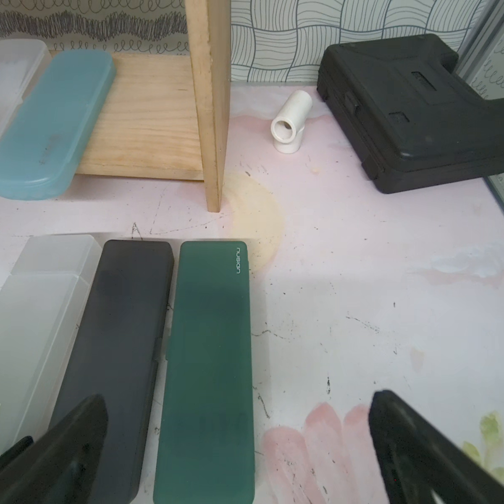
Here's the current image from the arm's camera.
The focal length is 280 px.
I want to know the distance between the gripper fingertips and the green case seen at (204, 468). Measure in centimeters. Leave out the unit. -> 13.7
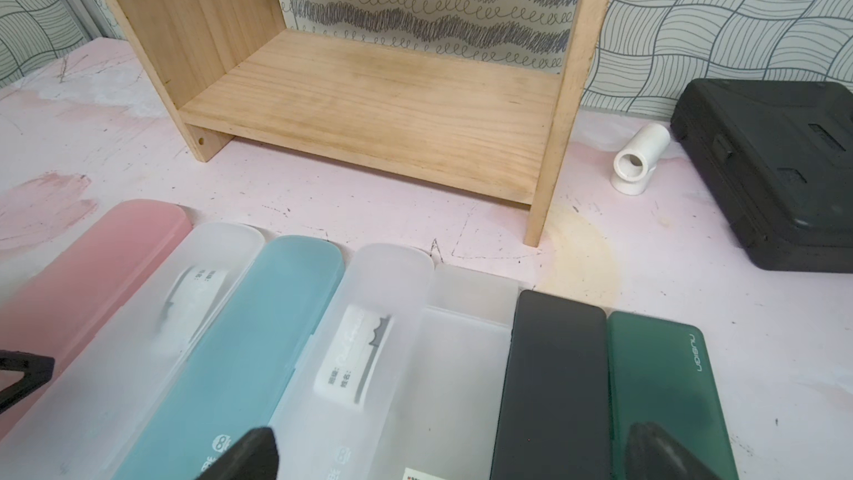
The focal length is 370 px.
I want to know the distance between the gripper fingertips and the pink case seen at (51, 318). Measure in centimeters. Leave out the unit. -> 39.2
